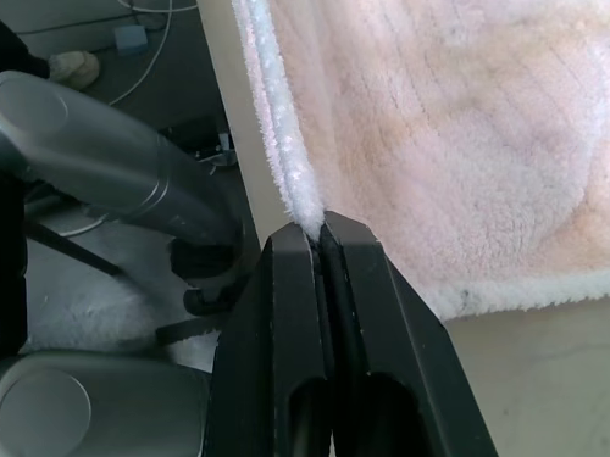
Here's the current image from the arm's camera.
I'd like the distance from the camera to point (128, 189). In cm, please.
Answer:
46.9 cm or so.
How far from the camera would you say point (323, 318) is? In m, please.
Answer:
Estimated at 0.068 m.
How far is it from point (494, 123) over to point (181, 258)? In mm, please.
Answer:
roughly 593 mm
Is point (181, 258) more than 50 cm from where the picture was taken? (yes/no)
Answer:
Yes
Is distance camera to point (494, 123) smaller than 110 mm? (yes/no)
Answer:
No
